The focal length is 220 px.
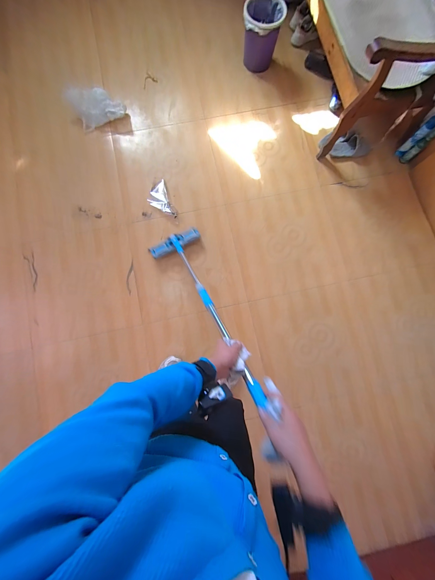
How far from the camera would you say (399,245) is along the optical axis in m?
1.294

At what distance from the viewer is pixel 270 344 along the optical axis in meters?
1.244

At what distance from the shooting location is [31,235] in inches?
50.09

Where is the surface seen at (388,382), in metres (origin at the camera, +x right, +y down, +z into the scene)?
(0.917, 0.496, 1.197)

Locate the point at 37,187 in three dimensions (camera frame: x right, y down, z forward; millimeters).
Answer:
(-1065, -606, 1319)

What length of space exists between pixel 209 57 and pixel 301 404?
2.200 meters

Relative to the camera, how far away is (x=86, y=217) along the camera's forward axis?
1.319 meters

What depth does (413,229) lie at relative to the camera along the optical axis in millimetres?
1317

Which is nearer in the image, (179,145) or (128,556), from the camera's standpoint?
(128,556)

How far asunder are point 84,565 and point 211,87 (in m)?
1.957

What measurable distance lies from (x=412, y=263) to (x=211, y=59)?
1786mm

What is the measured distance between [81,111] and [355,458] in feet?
8.104

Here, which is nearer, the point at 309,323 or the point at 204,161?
the point at 309,323

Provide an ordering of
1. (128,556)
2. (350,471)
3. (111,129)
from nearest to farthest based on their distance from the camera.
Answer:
(128,556), (350,471), (111,129)

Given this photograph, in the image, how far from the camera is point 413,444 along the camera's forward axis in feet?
3.736

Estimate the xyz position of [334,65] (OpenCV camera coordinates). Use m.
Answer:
(0.588, -1.133, 1.124)

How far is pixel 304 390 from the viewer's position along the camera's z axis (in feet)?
3.923

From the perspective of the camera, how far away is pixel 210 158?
4.535 feet

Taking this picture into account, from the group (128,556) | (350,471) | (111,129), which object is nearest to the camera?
(128,556)

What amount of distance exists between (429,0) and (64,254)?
2154 mm

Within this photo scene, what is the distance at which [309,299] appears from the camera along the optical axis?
1.259 metres

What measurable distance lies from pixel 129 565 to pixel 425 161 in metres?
1.905

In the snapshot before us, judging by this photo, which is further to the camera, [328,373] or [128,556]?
[328,373]
